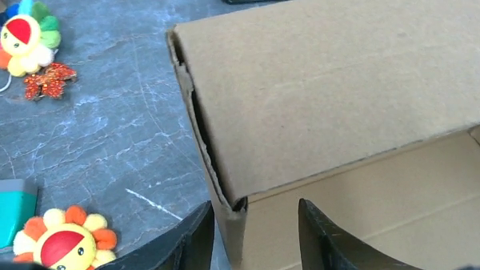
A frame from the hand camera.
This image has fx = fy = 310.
With y growing downward, would a filter keeping objects whose y is greater than the y of the flower toy at x=29, y=34 keep the plush toy at x=70, y=240? Answer: Yes.
Suppose the robot wants the plush toy at x=70, y=240 dead centre in its view. Should it rotate the camera left or right? Answer: Left.
If this photo were flipped top-to-bottom, on which side of centre would the flower toy at x=29, y=34 be: left or right? Answer: Left.
